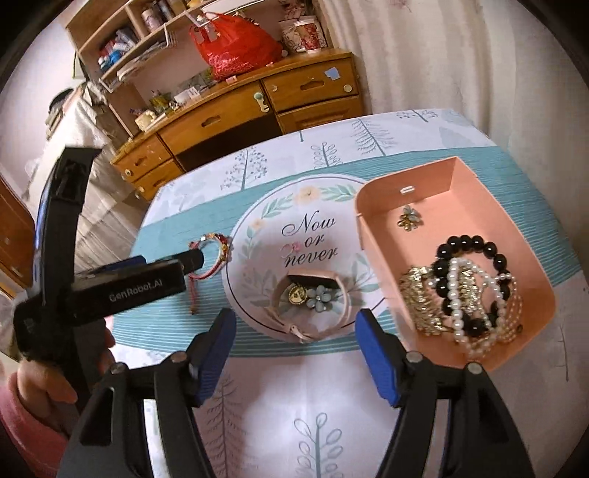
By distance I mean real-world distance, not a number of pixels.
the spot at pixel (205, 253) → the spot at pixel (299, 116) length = 734 mm.
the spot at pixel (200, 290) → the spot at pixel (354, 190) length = 210 mm.
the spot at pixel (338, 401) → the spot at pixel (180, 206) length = 372 mm.
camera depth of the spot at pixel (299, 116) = 757 mm.
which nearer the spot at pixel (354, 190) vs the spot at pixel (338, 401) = The spot at pixel (338, 401).
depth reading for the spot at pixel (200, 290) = 238 mm.
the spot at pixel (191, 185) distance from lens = 384 mm.
